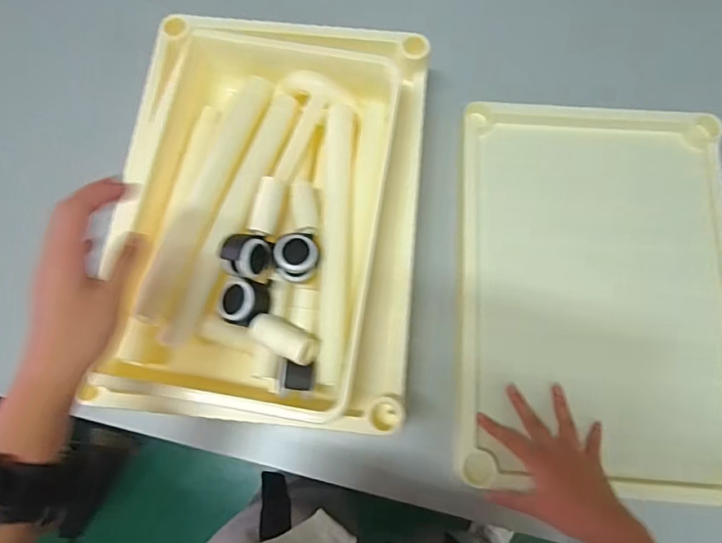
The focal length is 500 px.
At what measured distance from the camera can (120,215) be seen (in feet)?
1.813

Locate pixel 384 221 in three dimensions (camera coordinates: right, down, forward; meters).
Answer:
(0.027, -0.059, 0.579)

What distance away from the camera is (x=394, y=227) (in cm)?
57.4

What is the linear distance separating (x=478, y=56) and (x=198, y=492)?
54.43 inches

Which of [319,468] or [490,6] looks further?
[490,6]

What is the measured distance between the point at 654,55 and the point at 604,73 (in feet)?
0.423

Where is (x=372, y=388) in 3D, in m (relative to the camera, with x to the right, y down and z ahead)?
(0.013, 0.129, 0.544)

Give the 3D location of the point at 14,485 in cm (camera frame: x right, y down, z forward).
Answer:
(-21.4, 13.2, 30.5)

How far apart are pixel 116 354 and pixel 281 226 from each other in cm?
20.8

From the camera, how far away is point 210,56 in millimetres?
578

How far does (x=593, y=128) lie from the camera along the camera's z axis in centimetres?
66.5

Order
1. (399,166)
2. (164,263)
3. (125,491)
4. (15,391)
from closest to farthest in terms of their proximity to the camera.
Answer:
(15,391), (164,263), (399,166), (125,491)

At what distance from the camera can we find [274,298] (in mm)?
505

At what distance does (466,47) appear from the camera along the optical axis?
57.37 inches

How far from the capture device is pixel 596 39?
1.329m

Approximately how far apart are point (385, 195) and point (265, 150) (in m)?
0.146

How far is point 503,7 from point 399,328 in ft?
3.945

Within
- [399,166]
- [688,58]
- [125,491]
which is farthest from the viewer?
[688,58]

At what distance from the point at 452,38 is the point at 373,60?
3.305ft

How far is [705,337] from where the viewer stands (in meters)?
0.603

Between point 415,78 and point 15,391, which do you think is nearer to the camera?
point 15,391

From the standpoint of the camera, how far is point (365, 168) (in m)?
0.577

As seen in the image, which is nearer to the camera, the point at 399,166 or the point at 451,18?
the point at 399,166
